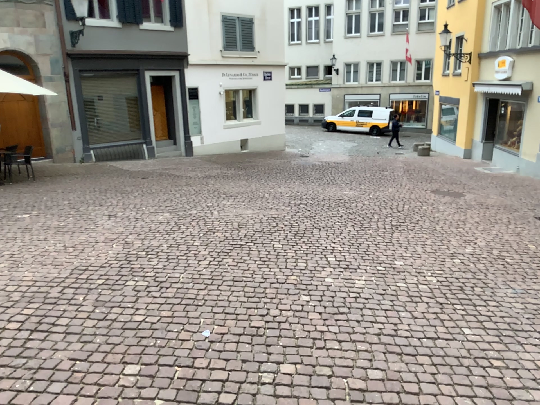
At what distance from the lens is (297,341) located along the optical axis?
3.09 m

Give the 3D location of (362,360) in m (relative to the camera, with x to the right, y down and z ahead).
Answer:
(0.63, 1.02, 2.88)

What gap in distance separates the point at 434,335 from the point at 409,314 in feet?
1.22

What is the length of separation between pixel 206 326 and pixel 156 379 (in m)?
0.71

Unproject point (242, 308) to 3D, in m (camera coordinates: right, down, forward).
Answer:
(-0.18, 0.85, 3.59)

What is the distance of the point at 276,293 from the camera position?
12.9 feet

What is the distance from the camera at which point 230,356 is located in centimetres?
285

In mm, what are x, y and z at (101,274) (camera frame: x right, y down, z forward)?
(-1543, 672, 4195)

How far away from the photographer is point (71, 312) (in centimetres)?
337

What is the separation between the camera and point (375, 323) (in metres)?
3.44

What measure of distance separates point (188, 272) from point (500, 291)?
9.93ft

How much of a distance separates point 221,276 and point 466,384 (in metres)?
2.33

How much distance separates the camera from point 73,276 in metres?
4.12

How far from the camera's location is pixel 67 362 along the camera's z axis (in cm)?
269

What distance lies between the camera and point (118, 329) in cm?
314

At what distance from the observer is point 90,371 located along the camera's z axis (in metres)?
2.61
